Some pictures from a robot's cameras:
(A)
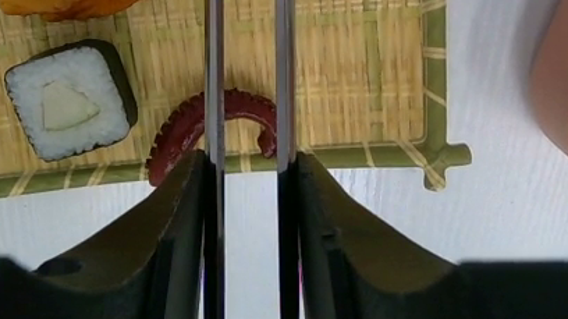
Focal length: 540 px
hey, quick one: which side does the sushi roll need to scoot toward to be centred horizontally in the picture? right
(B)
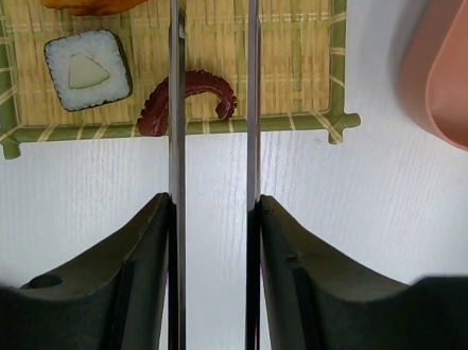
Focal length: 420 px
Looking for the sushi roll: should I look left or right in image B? left
